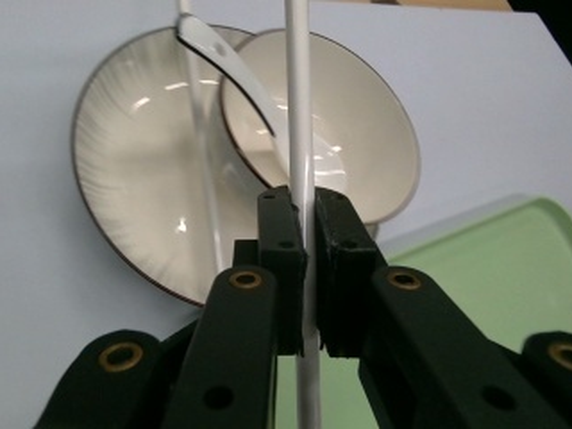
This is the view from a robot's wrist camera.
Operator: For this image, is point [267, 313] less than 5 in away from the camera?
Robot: Yes
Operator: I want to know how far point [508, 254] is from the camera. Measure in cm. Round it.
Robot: 33 cm
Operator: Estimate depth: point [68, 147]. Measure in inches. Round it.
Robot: 8 in
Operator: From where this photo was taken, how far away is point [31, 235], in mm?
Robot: 186 mm
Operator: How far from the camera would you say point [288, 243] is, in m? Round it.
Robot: 0.08 m
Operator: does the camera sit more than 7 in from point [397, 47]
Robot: Yes
